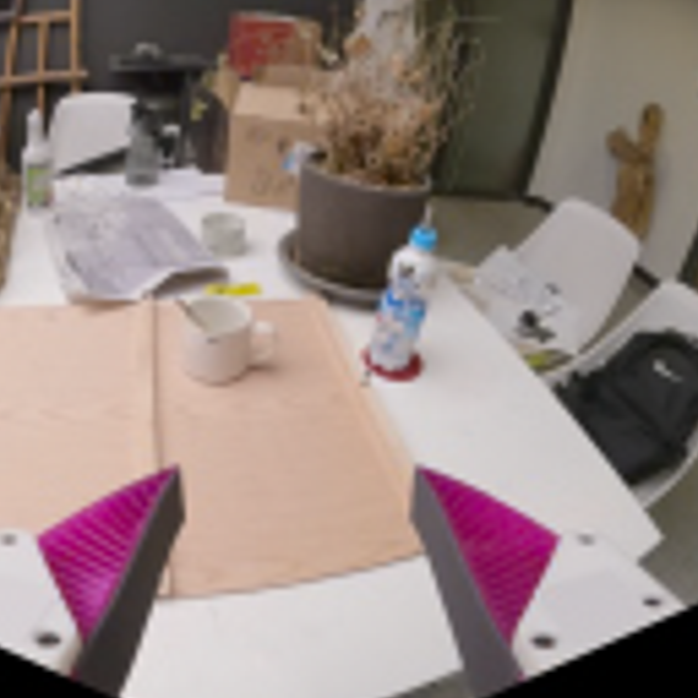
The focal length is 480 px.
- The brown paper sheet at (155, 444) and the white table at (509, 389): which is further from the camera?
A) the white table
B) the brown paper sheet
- A)
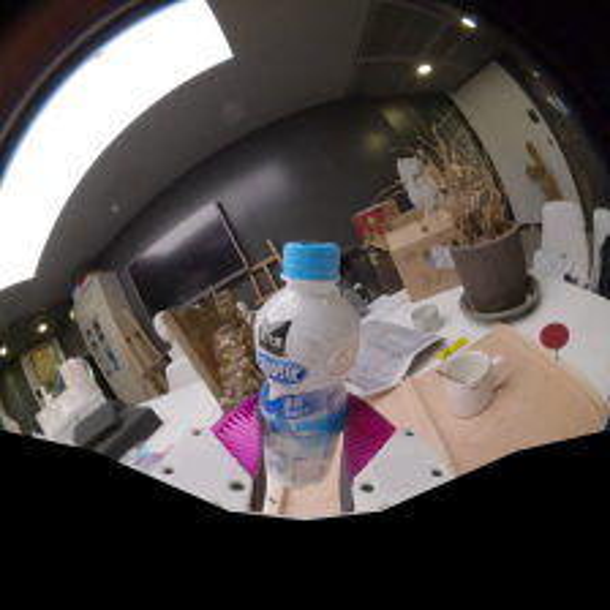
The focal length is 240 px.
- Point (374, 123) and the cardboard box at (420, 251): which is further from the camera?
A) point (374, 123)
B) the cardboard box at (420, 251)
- A)
